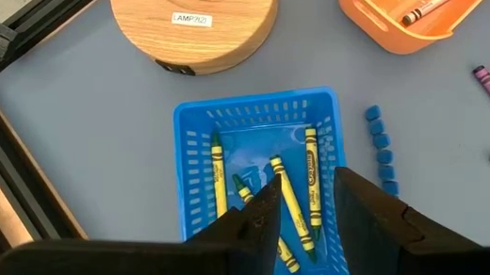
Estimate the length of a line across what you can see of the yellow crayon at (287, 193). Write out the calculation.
Real size ~ 9.0 cm
Opposite edges: (273, 156), (314, 261)
Apparent size = sqrt((314 - 273)**2 + (261 - 156)**2) = 113 px
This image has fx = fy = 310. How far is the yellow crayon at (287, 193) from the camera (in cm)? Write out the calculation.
Depth = focal length * real size / apparent size = 310 * 9.0 / 113 = 24.7 cm
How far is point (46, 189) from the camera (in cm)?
26.5
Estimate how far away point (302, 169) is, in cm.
25.5
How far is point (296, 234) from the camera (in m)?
0.248
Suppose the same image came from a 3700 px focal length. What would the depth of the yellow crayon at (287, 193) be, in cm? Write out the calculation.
Depth = focal length * real size / apparent size = 3700 * 9.0 / 113 = 294.7 cm
